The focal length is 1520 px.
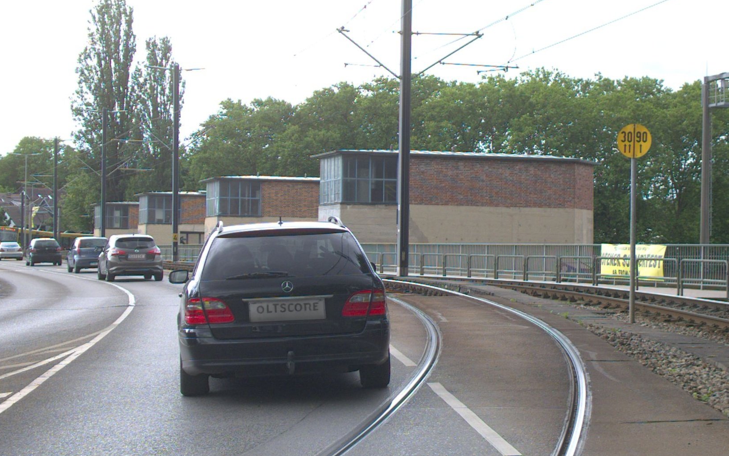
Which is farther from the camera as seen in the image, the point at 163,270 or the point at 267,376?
the point at 163,270

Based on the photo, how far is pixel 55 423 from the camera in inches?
486

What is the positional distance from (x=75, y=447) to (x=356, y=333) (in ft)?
7.11

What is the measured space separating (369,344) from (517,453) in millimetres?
1735

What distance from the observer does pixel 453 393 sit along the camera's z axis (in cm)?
1367

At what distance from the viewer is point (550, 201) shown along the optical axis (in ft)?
243

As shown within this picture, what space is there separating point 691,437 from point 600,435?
67 cm

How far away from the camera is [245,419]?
1205 centimetres

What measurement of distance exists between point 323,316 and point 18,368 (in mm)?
8856

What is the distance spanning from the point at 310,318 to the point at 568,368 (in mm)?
5191

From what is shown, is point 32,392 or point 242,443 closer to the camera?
point 242,443

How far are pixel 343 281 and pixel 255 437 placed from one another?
137cm

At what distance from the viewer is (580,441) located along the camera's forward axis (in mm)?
10431

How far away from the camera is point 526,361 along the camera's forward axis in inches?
645

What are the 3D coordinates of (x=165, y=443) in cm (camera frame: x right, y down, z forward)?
(-142, 152, 1086)

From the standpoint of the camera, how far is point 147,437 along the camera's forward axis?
11450 mm

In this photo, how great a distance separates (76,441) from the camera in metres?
11.2

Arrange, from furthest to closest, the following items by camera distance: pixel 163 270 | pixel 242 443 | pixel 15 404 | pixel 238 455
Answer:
pixel 163 270
pixel 15 404
pixel 242 443
pixel 238 455

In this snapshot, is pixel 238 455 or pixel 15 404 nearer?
pixel 238 455

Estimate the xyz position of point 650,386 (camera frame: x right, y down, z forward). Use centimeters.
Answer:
(260, 143, 1382)

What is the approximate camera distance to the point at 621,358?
55.0 feet

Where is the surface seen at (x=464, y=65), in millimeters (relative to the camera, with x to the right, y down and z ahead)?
(2672, -4310, 40705)

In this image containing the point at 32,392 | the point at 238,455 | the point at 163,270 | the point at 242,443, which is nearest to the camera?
the point at 238,455
